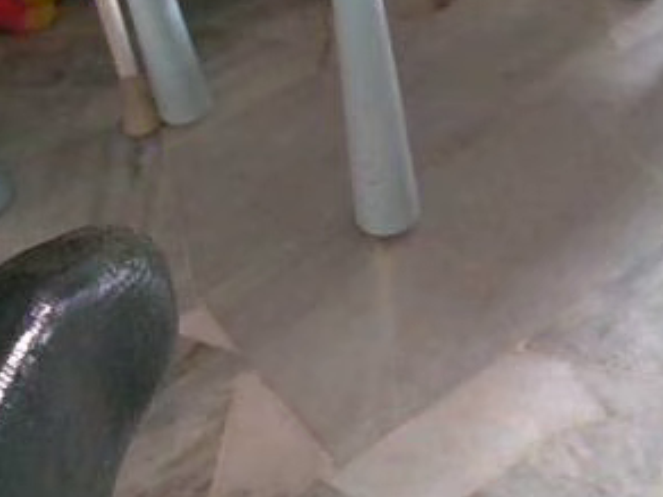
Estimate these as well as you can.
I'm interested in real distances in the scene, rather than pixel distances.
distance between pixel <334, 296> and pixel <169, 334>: 101.1 centimeters
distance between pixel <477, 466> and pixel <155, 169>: 67.7 centimeters
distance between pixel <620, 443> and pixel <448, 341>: 22.0 centimeters
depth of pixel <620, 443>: 90.8 centimeters
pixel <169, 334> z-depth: 10.4 centimeters
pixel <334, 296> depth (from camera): 111.4 centimeters
